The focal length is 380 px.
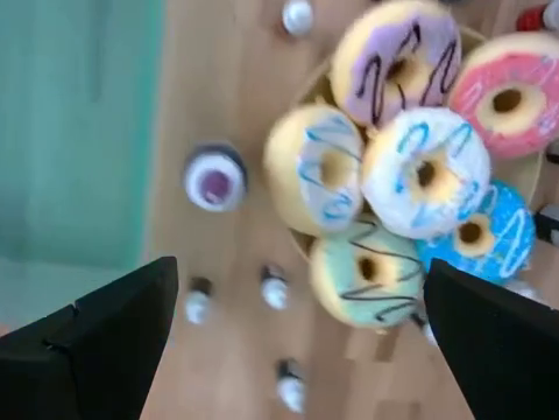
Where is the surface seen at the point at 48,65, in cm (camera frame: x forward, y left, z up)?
(24.3, 15.1, 9.4)

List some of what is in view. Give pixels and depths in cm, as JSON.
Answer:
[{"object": "purple-capped bottle", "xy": [214, 176], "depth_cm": 18.0}]

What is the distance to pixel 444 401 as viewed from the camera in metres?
0.36

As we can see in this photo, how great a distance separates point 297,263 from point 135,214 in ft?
0.42

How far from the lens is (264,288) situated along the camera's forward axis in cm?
27.5

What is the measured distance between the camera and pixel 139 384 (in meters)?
0.08

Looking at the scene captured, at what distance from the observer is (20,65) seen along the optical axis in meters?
0.24

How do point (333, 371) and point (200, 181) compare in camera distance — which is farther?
point (333, 371)

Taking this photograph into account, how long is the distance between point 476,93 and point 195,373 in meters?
0.30

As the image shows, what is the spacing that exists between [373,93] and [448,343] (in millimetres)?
175

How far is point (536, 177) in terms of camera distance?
28.2 cm

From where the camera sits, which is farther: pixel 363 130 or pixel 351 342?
pixel 351 342

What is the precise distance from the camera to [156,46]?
9.79 inches

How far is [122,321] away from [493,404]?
0.257 ft

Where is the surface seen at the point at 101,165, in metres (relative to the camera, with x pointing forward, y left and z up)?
(0.263, 0.125, 0.032)

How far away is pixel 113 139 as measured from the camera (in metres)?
0.26

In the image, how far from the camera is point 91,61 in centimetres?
24.6

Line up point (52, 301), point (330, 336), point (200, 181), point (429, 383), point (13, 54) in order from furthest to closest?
point (429, 383) > point (330, 336) > point (52, 301) > point (13, 54) > point (200, 181)
